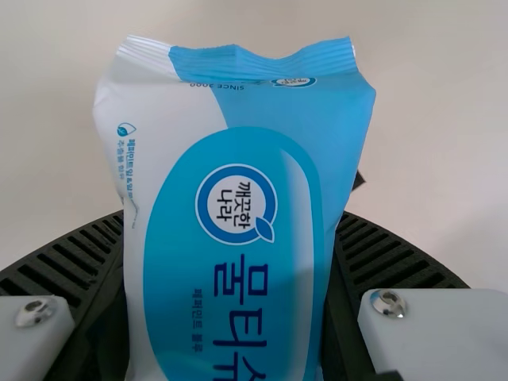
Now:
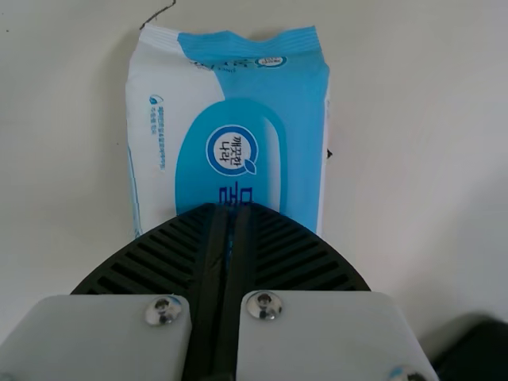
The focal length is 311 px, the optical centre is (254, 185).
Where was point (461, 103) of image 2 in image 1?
[453, 164]
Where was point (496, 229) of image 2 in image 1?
[474, 259]
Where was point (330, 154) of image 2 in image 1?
[362, 181]
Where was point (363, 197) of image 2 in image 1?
[382, 216]
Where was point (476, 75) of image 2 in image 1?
[464, 147]
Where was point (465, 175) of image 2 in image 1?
[454, 214]
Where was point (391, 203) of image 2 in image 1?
[401, 225]
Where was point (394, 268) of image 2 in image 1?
hidden
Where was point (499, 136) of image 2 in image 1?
[478, 192]
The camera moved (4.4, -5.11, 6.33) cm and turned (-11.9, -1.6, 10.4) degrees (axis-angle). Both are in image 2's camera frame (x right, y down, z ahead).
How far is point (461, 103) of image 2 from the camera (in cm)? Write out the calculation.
In image 1: (453, 164)
Lens distortion: small
Without the rotation = (453, 164) rotated by (11.9, 1.6, -10.4) degrees = (462, 57)
Disparity in y = 57 - 103 = -46 px
Pixels from centre = 57 - 185 = -128 px
Depth = (focal length · move down - pixels from centre · move ahead) / disparity = (311 · (-5.11) - (-128) · 6.33) / (-46) = (-1589.21 - (-810.24)) / (-46) = -778.97 / (-46) = 16.9 cm
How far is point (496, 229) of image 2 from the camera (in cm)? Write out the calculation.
In image 1: (474, 259)
Lens distortion: small
Without the rotation = (474, 259) rotated by (11.9, 1.6, -10.4) degrees = (488, 153)
Disparity in y = 153 - 229 = -76 px
Pixels from centre = 153 - 185 = -32 px
Depth = (focal length · move down - pixels from centre · move ahead) / disparity = (311 · (-5.11) - (-32) · 6.33) / (-76) = (-1589.21 - (-202.56)) / (-76) = -1386.65 / (-76) = 18.2 cm
